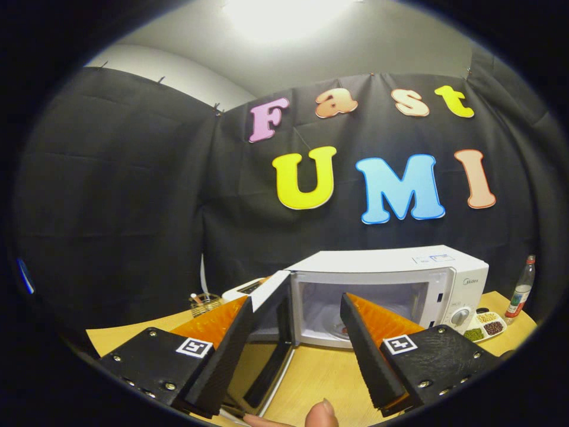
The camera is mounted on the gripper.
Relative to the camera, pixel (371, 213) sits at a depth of 69.0 cm.
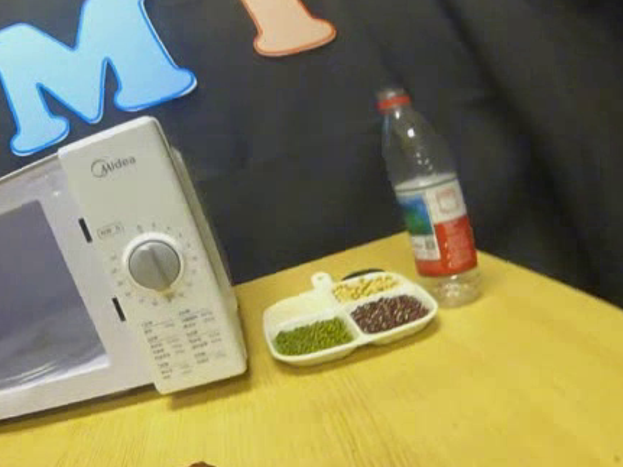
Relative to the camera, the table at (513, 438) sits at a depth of 22.4 cm.
